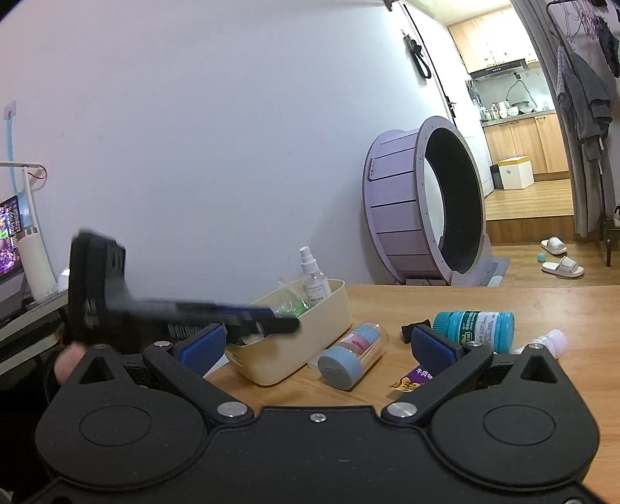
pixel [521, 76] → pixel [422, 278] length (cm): 329.1
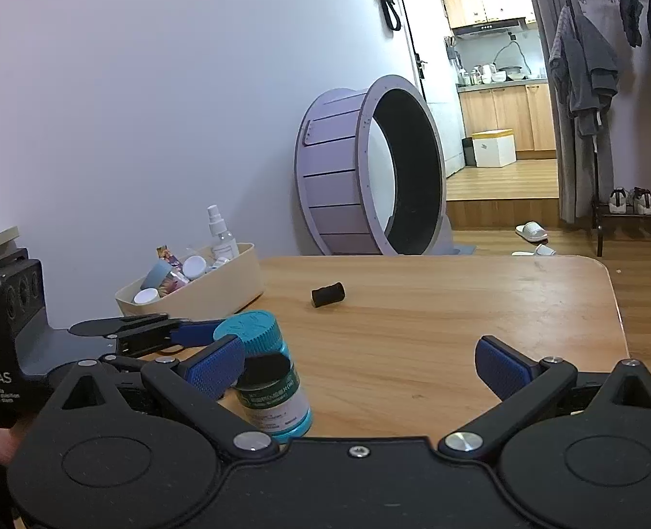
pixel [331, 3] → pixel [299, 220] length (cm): 117.7
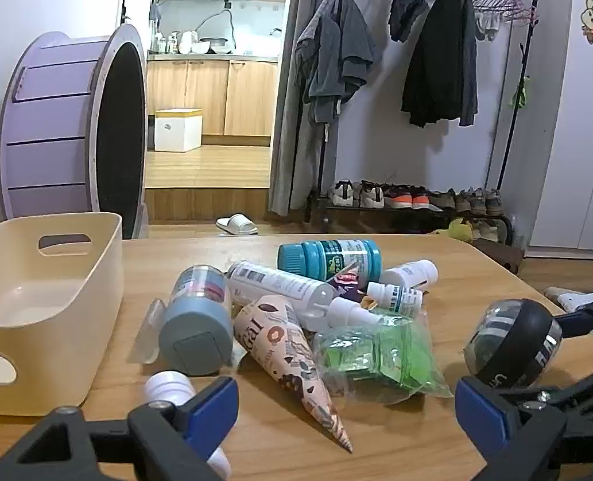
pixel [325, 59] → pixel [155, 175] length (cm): 121.0
